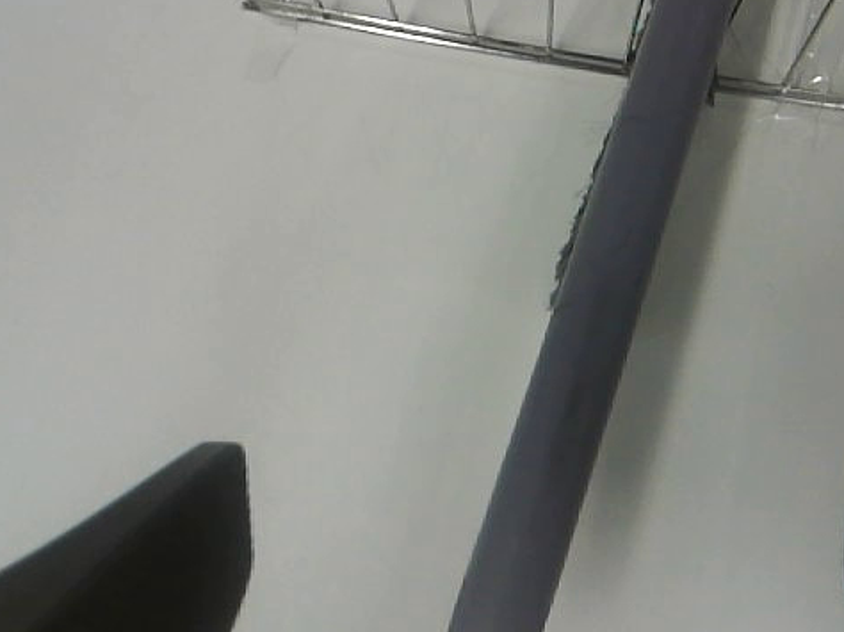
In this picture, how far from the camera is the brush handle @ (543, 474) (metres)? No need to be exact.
I'd estimate 0.27 m.

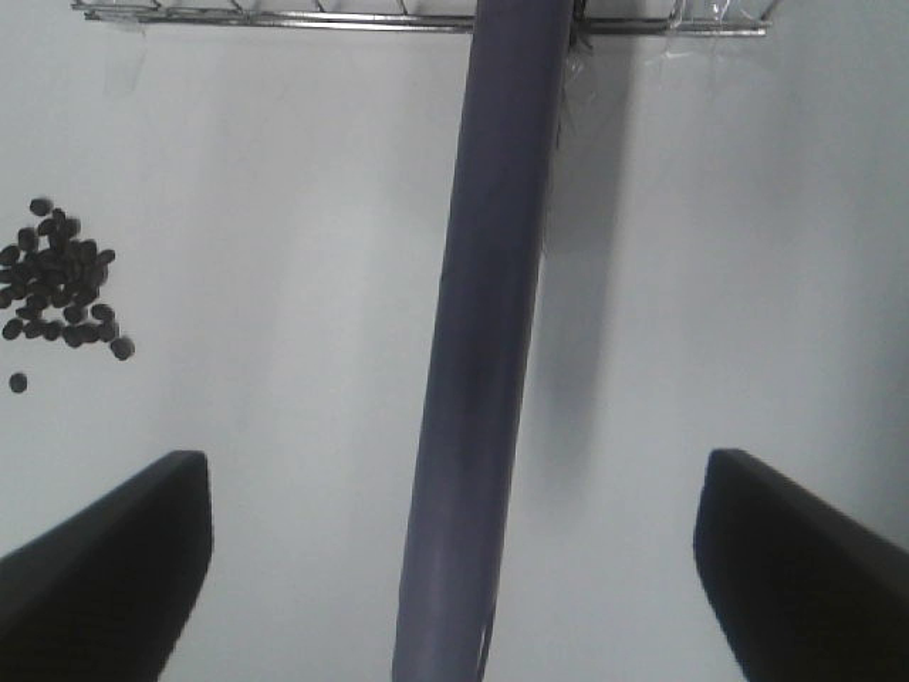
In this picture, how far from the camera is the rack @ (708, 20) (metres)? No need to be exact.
I'd estimate 0.30 m.

